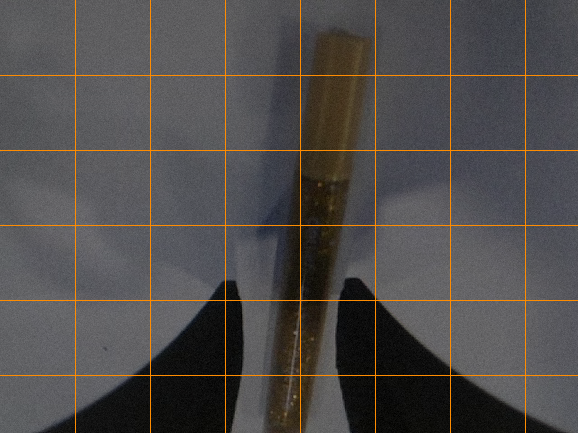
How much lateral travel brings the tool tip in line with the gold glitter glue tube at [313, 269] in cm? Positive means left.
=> -0.7
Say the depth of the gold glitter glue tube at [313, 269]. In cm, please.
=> 12.0
